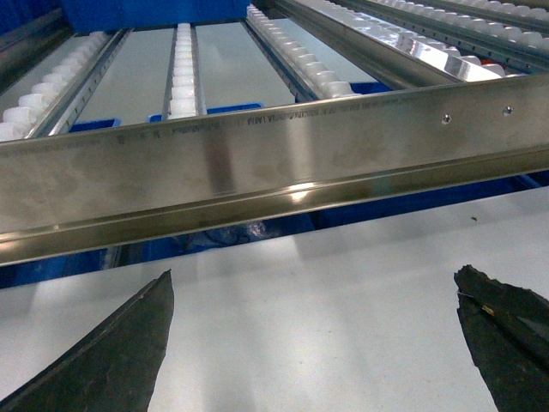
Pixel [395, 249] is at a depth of 373 mm.
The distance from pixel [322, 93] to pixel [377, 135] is 119 mm.
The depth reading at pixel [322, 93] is 358 mm.
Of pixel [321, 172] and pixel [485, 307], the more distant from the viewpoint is pixel [321, 172].
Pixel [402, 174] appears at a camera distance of 299 mm.
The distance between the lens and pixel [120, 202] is 248 mm.
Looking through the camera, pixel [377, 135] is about 263 mm away.
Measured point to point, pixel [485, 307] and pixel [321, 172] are 198 mm apart.
